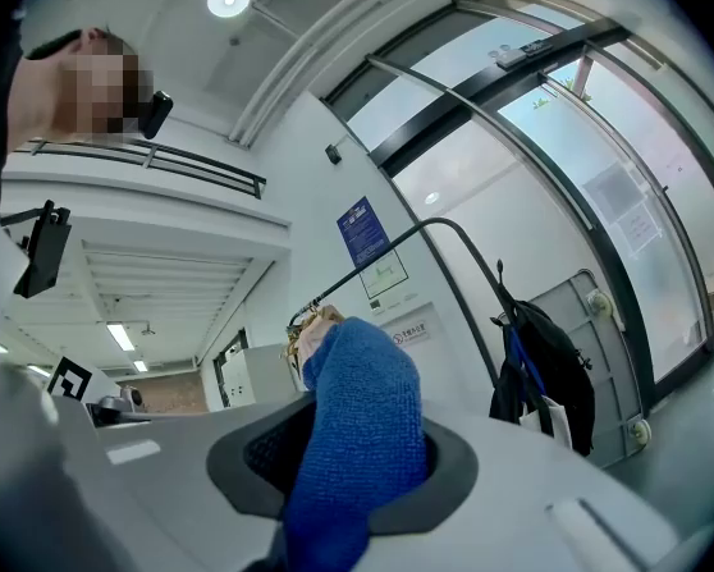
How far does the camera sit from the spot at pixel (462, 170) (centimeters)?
124 cm

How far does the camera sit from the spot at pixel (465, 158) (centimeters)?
122 cm

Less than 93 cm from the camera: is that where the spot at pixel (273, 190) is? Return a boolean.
false

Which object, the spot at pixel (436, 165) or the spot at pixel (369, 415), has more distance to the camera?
the spot at pixel (436, 165)

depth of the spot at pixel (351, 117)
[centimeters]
203 cm

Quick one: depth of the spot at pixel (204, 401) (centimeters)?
419 cm

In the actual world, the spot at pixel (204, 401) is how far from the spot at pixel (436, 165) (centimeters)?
729 cm

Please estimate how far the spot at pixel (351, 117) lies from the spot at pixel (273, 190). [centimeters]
136 cm

